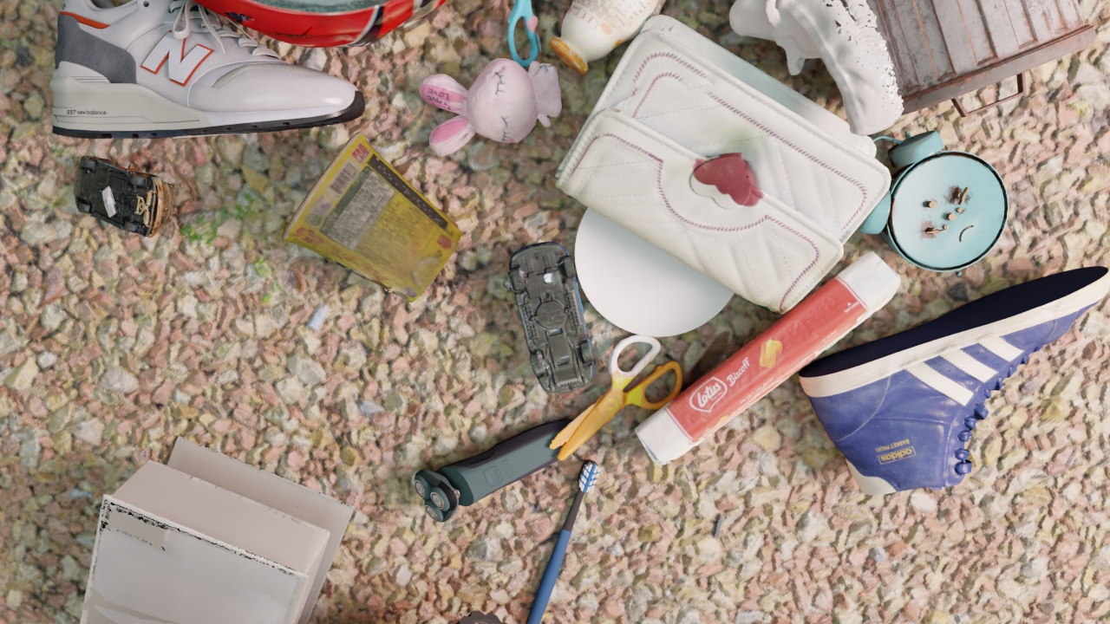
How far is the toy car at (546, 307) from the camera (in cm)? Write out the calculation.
Endpoints: (534, 243), (568, 391)
True span ≈ 12.0 cm
Span in pixels = √((568 − 534)² + (391 − 243)²) = 152 px
Focal length ≈ 800 px
Depth = focal length × true span / span in pixels = 800 × 12.0 / 152 = 63.2 cm
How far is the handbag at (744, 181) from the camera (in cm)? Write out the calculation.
Endpoints: (602, 92), (850, 238)
True span ≈ 20.3 cm
Span in pixels = √((850 − 602)² + (238 − 92)²) = 288 px
Depth = focal length × true span / span in pixels = 800 × 20.3 / 288 = 56.4 cm
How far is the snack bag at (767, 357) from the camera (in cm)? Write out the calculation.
Endpoints: (647, 452), (889, 268)
True span ≈ 23.5 cm
Span in pixels = √((889 − 647)² + (452 − 268)²) = 304 px
Depth = focal length × true span / span in pixels = 800 × 23.5 / 304 = 61.8 cm
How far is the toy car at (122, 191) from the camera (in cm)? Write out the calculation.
Endpoints: (75, 180), (171, 211)
True span ≈ 7.9 cm
Span in pixels = √((171 − 75)² + (211 − 180)²) = 101 px
Depth = focal length × true span / span in pixels = 800 × 7.9 / 101 = 62.6 cm
